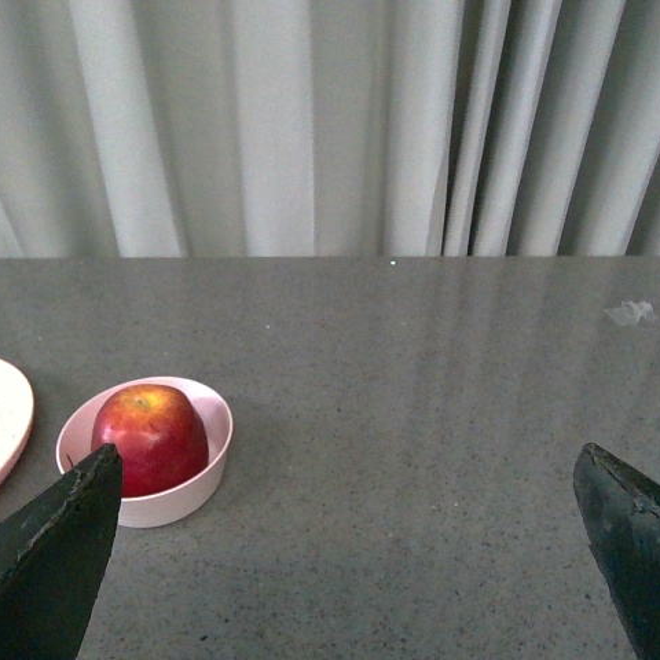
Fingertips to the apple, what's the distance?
27.1 cm
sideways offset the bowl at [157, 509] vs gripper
left by 10.4 cm
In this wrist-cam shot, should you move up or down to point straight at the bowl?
down
